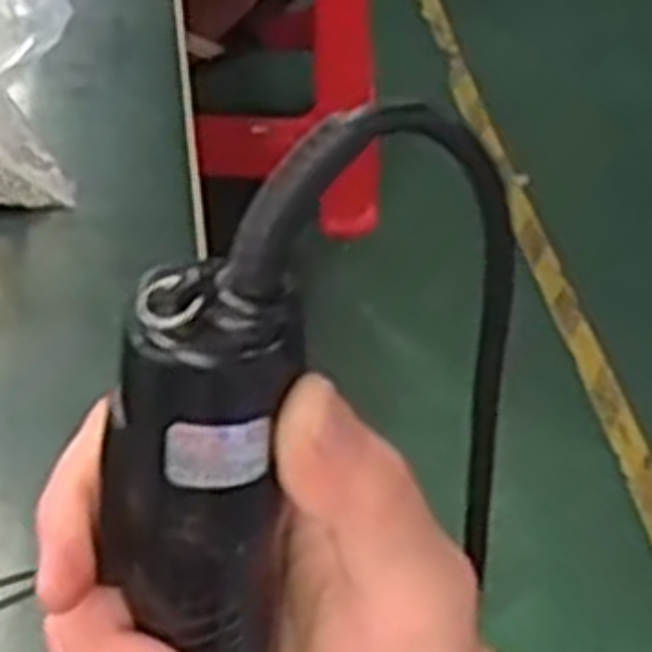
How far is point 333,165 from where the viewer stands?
0.266 meters

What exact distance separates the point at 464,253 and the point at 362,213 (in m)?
0.149

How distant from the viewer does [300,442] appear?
0.279 m

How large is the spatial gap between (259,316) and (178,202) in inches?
19.95

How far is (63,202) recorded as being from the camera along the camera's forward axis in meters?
0.759

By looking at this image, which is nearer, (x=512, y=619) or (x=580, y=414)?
(x=512, y=619)

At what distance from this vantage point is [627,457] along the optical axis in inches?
62.69

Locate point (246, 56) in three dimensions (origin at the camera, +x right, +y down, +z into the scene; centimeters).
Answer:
(-11.6, -39.7, 195.1)

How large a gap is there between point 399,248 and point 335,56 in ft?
0.884

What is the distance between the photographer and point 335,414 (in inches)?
11.24

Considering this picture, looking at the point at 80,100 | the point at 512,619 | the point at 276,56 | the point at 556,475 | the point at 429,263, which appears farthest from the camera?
the point at 276,56

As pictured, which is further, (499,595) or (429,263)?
(429,263)

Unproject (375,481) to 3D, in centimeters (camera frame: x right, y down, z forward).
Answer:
(1.0, 3.3, 29.0)

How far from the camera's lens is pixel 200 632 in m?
0.318

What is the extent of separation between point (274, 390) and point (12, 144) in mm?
508

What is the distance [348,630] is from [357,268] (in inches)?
59.36

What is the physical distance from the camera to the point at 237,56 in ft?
6.379

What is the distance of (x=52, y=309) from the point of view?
2.298 feet

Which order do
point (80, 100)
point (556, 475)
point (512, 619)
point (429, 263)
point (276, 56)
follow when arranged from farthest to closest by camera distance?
point (276, 56), point (429, 263), point (556, 475), point (512, 619), point (80, 100)

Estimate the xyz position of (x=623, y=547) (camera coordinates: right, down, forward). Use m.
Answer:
(0.325, 0.242, 1.514)

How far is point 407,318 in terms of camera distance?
5.864 feet

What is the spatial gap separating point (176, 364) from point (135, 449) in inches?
1.14

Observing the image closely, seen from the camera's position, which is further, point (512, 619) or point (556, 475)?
point (556, 475)
